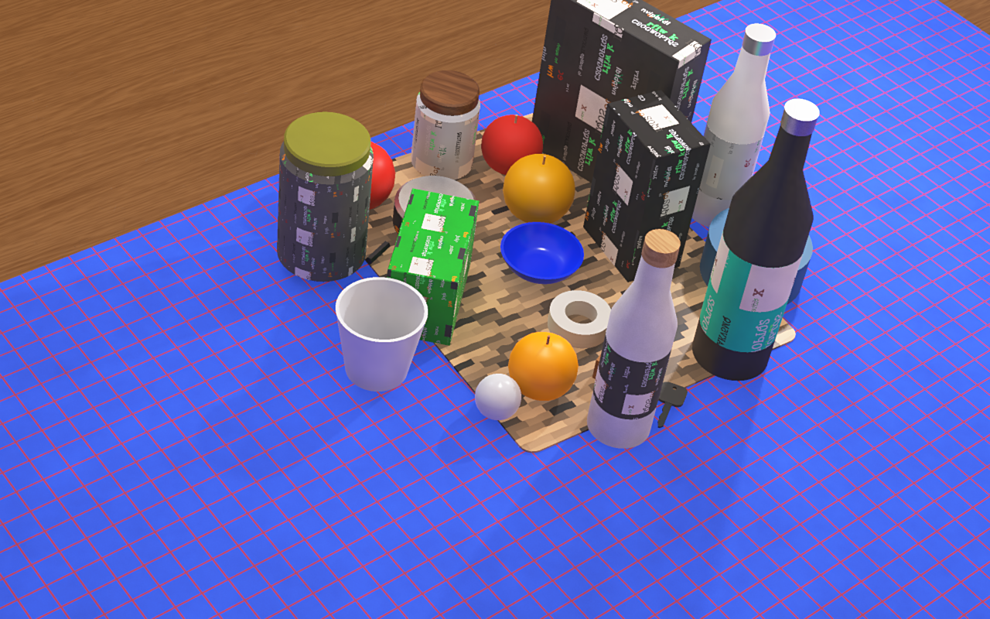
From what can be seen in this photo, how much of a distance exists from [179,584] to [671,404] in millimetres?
493

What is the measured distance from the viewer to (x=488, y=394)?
61.64 inches

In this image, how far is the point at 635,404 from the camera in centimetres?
154.3

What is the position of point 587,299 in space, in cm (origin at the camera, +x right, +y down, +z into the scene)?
(9.1, -1.0, 169.5)

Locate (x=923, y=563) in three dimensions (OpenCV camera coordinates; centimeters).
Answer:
(38.0, 22.6, 153.1)

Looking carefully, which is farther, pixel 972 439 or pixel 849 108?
pixel 849 108

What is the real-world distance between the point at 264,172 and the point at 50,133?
0.40 metres

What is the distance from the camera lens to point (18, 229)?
116.84 inches

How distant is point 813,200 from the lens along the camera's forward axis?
73.91 inches

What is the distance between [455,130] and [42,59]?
1769 millimetres

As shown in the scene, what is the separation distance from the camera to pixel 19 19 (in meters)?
3.39

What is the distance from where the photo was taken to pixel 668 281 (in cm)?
146.4

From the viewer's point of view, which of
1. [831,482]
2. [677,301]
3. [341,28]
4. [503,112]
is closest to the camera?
[831,482]

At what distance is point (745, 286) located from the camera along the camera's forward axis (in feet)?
5.18

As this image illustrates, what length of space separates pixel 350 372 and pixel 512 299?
0.20 m

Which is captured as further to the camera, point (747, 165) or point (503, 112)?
point (503, 112)

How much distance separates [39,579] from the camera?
4.644 ft
